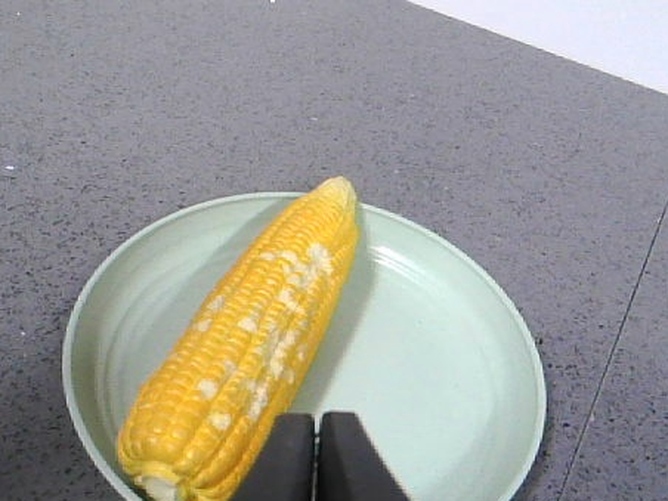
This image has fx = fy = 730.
Who's closer to the camera, the cob or the green plate?
The cob
What distance is there between the green plate near column 429, row 350 and the cob near column 195, row 429? Roughly is fine.
~0.12 meters
how wide the cob is? Roughly is fine.
~0.05 meters
